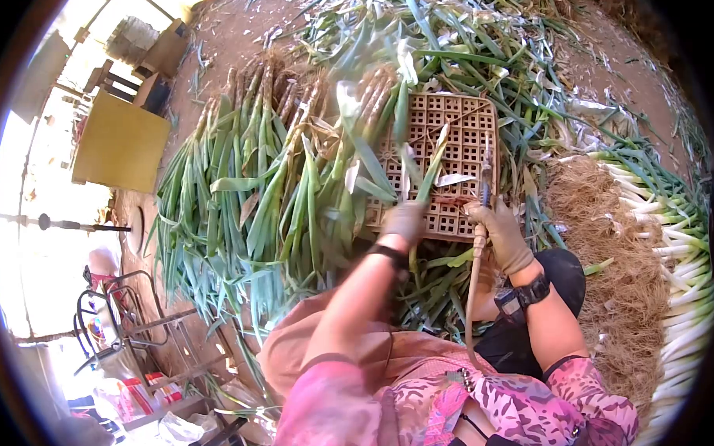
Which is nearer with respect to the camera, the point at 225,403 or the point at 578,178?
the point at 578,178

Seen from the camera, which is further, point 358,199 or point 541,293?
point 358,199

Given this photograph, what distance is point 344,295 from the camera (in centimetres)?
36.1

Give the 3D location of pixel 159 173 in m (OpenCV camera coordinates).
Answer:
(-1.484, -0.374, 1.326)

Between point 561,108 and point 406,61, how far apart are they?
0.781 metres

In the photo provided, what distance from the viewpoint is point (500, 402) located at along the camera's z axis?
0.555ft

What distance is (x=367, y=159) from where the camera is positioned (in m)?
0.578

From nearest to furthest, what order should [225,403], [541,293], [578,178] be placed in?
[541,293]
[578,178]
[225,403]

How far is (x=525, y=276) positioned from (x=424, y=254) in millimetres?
501

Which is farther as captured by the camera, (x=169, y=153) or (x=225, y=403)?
(x=169, y=153)

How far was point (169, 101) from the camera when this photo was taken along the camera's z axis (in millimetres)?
1545

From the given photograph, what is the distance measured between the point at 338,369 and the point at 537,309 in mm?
306

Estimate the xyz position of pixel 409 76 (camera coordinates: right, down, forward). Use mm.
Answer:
(151, -425, 593)

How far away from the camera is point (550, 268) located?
0.988 feet

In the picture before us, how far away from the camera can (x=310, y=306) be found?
52.5 cm

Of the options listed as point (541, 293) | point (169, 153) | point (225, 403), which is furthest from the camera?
point (169, 153)

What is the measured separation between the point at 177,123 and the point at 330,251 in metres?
1.748

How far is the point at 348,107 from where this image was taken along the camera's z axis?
1.969 ft

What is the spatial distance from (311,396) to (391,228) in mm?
329

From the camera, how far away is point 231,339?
104.5 cm

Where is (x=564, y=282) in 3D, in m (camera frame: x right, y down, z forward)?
(0.345, 0.098, 0.280)

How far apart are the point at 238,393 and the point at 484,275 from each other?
1324 millimetres

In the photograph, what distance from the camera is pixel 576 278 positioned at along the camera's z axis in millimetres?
283
